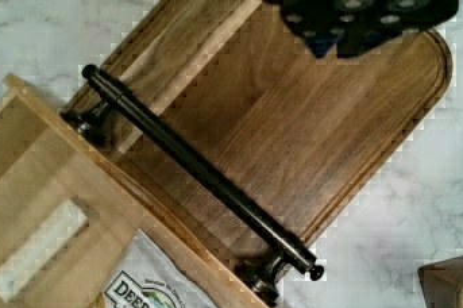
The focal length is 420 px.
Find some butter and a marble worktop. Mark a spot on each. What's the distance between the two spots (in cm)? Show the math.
Butter: at (38, 247), depth: about 42.2 cm
Marble worktop: at (458, 156), depth: about 46.5 cm
Offset across the image: about 45.4 cm
Depth offset = 46.5 - 42.2 = 4.3 cm
Distance = sqrt(offset across the image^2 + depth offset^2) = sqrt(45.4^2 + 4.3^2) = 45.6 cm
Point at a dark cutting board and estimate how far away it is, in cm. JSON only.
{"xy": [297, 115], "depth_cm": 46.4}
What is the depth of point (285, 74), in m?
0.471
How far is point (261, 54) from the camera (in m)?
0.474
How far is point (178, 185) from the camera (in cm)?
46.5
